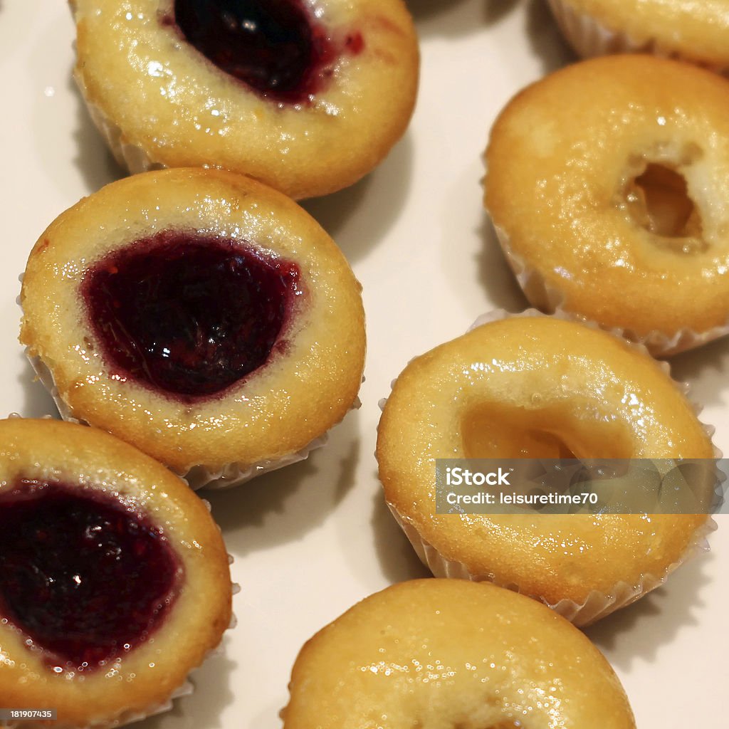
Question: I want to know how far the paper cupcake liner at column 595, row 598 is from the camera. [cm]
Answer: 23.0cm.

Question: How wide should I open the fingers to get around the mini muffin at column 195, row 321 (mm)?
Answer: 50mm wide.

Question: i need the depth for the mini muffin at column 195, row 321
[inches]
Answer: Maybe 9.3in.

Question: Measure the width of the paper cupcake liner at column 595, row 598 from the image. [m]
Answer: 0.044m wide.

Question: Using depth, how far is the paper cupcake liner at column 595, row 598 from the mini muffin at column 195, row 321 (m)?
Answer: Somewhere around 0.070m.

